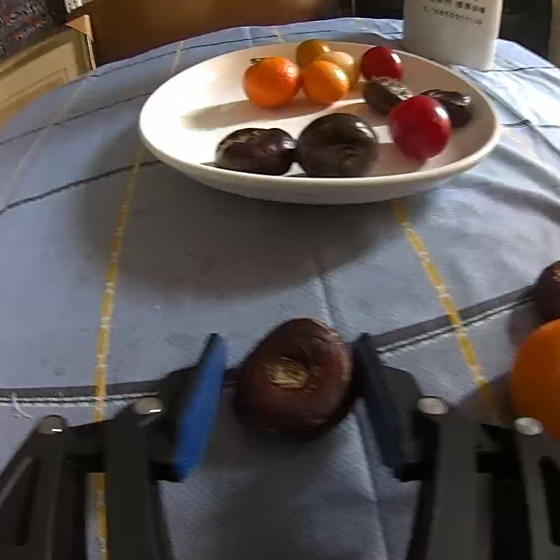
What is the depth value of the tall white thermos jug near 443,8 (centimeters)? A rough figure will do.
Around 29 cm.
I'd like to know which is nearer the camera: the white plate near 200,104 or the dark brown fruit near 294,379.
The dark brown fruit is in front.
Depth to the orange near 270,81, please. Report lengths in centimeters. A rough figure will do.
Approximately 22 cm.
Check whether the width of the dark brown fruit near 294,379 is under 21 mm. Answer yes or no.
no
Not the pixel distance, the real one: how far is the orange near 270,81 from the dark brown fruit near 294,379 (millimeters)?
I'd say 209 mm.
